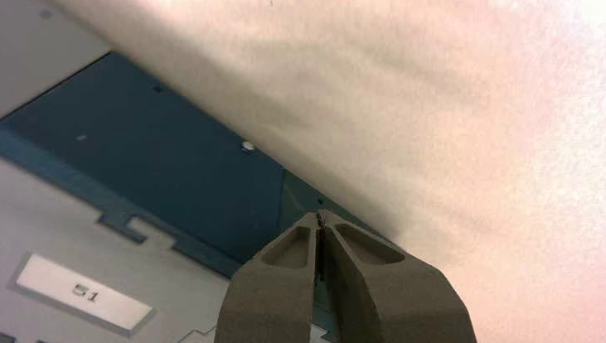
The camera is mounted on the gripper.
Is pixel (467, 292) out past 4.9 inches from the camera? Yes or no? Yes.
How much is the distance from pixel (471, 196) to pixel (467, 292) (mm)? ~94 millimeters
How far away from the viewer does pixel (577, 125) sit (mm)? Approximately 188 millimeters.
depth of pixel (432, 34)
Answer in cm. That's 16.2 centimeters.
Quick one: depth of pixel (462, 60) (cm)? 16.9 centimeters.
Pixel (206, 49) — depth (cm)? 16.6 centimeters, roughly.
